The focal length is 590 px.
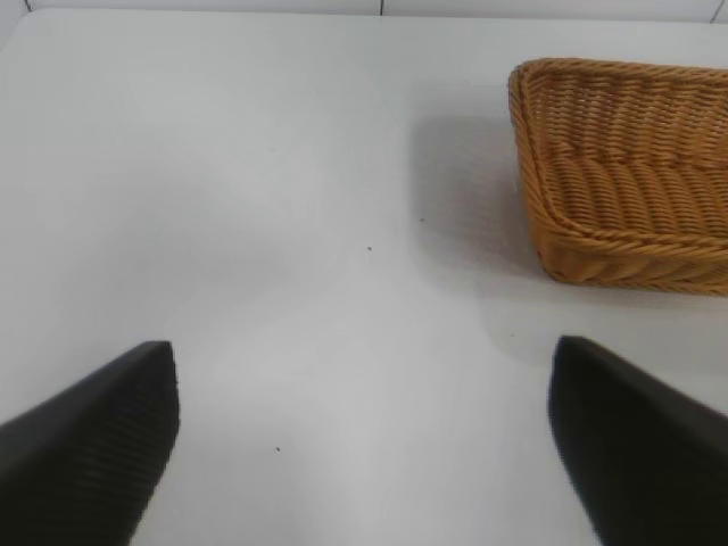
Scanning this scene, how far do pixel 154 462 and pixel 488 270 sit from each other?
1.202ft

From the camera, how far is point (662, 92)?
476 millimetres

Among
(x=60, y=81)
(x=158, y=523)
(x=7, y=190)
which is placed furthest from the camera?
(x=60, y=81)

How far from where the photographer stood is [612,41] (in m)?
0.650

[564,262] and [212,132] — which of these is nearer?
[564,262]

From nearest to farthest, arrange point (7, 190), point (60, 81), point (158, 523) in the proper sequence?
point (158, 523) → point (7, 190) → point (60, 81)

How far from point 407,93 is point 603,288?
26.6 cm

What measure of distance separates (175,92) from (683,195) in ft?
1.506

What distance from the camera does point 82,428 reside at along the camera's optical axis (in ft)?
0.281

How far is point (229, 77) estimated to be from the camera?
577mm

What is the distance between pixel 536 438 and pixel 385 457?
0.318ft

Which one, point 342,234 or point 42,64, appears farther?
point 42,64

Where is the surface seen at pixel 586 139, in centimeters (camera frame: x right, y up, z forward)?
(18.5, 10.2, 50.7)

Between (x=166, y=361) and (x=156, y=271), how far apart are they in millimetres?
337

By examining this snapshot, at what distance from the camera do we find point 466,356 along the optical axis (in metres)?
0.405

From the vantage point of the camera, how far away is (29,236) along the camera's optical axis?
44.8cm

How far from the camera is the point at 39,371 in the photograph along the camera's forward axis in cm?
38.2

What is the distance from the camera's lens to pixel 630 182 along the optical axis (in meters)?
0.491

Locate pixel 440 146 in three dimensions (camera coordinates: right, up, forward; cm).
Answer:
(6.3, 10.1, 53.4)

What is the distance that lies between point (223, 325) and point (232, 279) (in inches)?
1.56

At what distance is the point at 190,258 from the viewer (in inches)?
17.45

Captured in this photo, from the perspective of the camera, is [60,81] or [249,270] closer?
[249,270]

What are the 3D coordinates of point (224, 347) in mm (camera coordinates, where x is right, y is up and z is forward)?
(-99, -61, 399)
